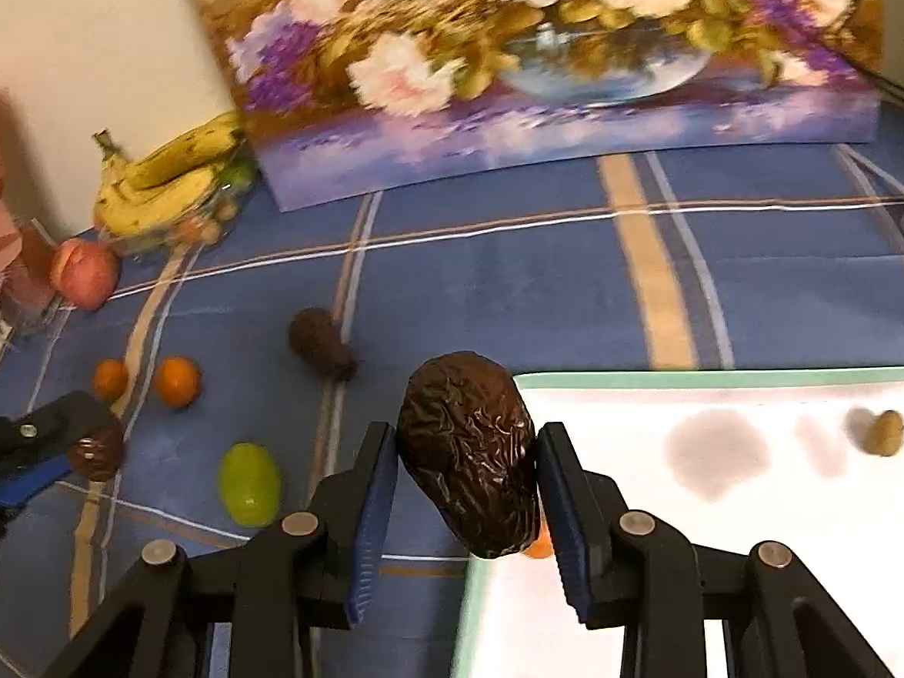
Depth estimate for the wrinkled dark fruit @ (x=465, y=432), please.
around 10.9 centimetres

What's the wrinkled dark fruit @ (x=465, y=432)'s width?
around 3.2 centimetres

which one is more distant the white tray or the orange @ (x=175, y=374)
the orange

